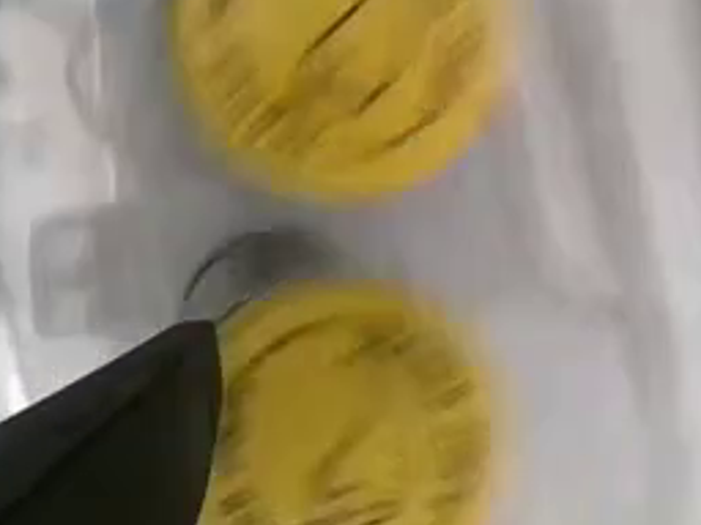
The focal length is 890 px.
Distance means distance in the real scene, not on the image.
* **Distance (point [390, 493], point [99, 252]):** 13.0 centimetres
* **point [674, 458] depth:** 27.3 centimetres
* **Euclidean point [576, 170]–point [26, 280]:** 15.7 centimetres
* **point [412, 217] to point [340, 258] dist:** 2.4 centimetres
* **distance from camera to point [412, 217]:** 25.3 centimetres
